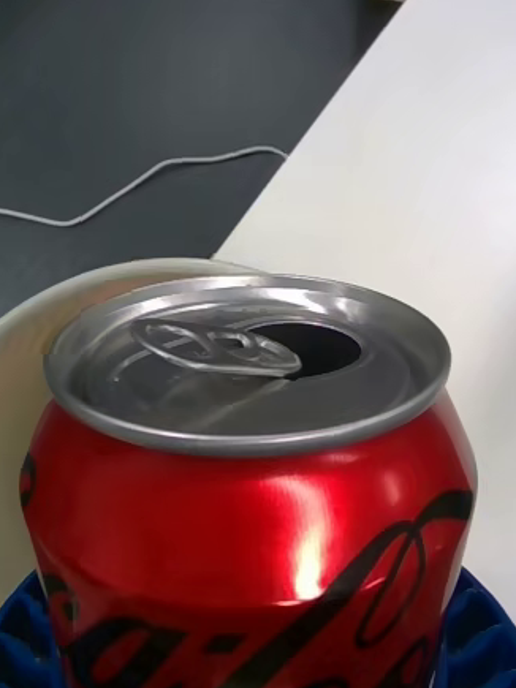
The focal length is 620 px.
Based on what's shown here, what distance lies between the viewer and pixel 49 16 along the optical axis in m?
1.344

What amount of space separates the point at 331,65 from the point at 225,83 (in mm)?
240

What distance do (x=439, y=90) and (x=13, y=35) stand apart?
1.125 metres

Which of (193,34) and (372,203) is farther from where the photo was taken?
(193,34)

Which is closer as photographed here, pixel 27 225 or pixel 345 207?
pixel 345 207

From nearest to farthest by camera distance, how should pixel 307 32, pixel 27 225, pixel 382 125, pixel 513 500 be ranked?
1. pixel 513 500
2. pixel 382 125
3. pixel 27 225
4. pixel 307 32

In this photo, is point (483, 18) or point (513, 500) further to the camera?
point (483, 18)

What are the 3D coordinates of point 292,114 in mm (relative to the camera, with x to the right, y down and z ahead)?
(74, -498, 1359)

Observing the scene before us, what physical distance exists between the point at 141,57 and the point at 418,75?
973mm

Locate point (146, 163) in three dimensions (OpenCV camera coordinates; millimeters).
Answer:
(-234, -379, 1312)

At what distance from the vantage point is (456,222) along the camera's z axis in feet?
1.708

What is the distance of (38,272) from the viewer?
1255mm

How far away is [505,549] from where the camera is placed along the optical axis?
470mm

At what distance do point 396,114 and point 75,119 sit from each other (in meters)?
0.967

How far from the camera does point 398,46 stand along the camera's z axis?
54.8 centimetres

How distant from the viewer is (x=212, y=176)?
1.324 meters

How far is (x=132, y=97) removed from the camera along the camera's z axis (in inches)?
52.45

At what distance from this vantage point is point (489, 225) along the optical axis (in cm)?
52.3

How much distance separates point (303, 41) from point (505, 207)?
1.031 meters

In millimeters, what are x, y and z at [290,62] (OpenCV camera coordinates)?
(71, -620, 1378)

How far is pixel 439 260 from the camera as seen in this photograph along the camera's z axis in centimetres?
51.3

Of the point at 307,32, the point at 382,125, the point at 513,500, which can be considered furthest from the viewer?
the point at 307,32

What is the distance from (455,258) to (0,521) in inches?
15.64
